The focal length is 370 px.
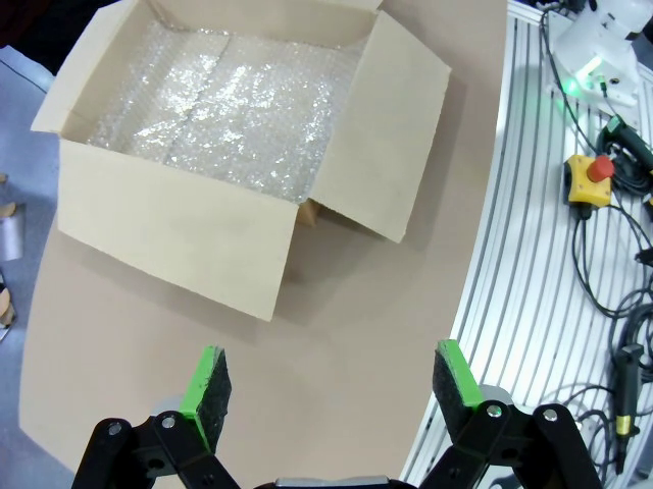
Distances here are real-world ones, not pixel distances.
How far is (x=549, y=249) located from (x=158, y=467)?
24.62 inches

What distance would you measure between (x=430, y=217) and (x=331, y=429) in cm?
27.4

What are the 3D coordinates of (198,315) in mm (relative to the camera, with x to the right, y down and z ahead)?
(-154, 79, 427)

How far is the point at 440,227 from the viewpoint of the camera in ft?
1.38

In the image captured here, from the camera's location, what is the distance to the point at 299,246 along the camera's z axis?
1.412ft

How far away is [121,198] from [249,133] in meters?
0.18

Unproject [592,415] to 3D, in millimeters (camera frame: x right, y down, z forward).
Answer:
(469, 291, 484)

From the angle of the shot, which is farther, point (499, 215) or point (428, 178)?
point (499, 215)

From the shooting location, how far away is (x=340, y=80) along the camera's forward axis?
1.448 feet

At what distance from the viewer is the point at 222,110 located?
1.497 ft

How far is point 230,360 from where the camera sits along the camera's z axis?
417 millimetres

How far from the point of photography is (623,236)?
1.745 ft

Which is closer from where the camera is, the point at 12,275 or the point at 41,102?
the point at 12,275

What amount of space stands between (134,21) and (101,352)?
1.567 ft

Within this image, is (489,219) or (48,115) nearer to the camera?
(48,115)

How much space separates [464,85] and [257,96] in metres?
0.28

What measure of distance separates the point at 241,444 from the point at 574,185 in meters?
0.63

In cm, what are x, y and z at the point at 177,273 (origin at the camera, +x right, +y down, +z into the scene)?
(-14.1, 2.2, 33.4)

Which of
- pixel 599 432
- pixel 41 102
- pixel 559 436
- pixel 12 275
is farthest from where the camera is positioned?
pixel 41 102

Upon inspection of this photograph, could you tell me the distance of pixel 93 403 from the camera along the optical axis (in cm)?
42.1

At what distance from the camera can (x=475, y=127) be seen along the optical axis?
1.422 feet

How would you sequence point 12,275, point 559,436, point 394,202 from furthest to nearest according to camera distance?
point 12,275 → point 394,202 → point 559,436

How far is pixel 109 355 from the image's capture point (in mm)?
429
